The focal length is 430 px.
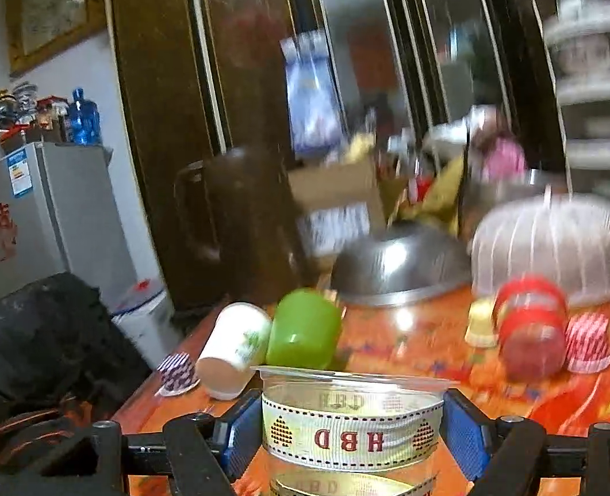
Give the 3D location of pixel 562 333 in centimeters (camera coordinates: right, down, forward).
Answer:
(19.4, 6.1, 27.7)

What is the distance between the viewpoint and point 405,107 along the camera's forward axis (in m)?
1.220

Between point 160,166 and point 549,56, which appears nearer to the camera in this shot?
point 549,56

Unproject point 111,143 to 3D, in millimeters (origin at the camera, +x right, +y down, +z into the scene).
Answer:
(-903, -500, 1815)

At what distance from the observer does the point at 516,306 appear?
30.7 centimetres

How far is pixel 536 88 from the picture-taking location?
1134 mm

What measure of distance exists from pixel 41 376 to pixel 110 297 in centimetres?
60.0

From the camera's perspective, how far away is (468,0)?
3.626ft

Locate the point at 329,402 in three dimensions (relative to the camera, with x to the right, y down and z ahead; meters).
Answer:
(0.006, 0.041, 0.109)

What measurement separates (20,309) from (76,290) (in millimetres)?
186

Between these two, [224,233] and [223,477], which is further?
[224,233]

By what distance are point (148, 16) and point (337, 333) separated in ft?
4.253

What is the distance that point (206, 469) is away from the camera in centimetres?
7.2

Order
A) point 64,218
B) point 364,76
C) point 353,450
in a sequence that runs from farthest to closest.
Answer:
point 64,218
point 364,76
point 353,450

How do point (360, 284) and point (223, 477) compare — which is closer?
point (223, 477)

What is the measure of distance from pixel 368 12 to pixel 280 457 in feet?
4.353

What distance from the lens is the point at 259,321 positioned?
1.412 feet

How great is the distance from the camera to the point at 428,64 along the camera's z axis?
117.9 cm

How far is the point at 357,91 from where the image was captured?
1.189 meters

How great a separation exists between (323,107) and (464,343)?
0.926 m

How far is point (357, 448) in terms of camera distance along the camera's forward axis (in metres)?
0.101

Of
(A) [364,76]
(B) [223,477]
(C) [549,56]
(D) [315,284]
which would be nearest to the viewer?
(B) [223,477]

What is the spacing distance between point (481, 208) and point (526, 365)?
0.505m
